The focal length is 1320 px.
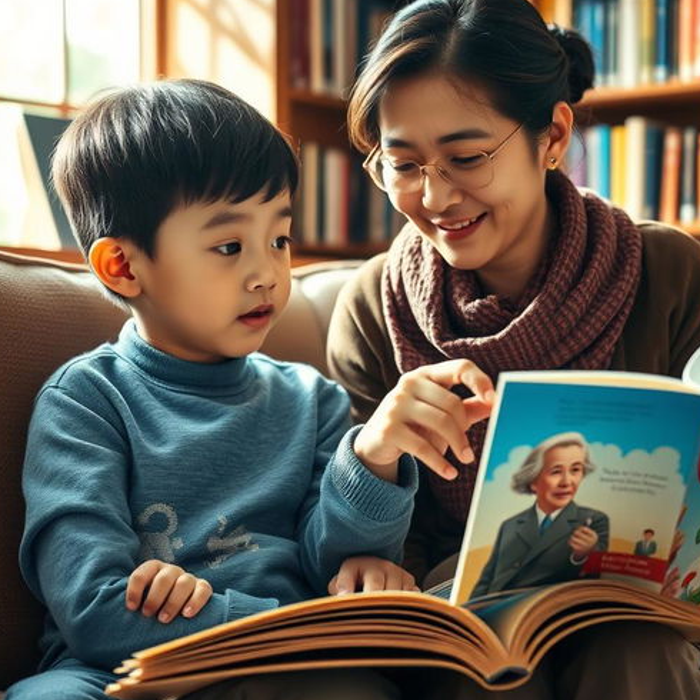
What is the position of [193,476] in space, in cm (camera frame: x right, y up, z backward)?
(-15, -12, -128)

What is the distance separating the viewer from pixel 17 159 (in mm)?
3332

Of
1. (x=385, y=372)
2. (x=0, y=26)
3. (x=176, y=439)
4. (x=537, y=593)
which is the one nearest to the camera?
(x=537, y=593)

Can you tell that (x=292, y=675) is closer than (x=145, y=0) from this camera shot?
Yes

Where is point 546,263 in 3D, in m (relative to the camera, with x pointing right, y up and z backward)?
(0.22, 0.10, -1.51)

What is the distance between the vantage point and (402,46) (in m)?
1.42

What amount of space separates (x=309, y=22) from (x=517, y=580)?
284cm

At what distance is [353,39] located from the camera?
3791 mm

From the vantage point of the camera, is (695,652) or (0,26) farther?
(0,26)

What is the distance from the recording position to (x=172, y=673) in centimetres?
95

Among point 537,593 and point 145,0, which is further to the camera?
point 145,0

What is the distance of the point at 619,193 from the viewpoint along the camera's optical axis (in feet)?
11.7

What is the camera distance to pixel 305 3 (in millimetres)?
3648

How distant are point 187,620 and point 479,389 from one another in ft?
1.06

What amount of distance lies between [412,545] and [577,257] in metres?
0.37

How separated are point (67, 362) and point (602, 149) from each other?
8.13ft

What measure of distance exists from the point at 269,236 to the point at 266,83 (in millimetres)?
2326

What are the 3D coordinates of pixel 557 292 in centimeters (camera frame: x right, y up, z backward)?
(23, 6, -146)

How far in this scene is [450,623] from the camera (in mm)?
953

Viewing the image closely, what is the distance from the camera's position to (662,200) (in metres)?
3.52

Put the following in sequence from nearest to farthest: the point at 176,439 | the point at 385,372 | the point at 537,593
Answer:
the point at 537,593 → the point at 176,439 → the point at 385,372

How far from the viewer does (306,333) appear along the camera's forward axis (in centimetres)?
173
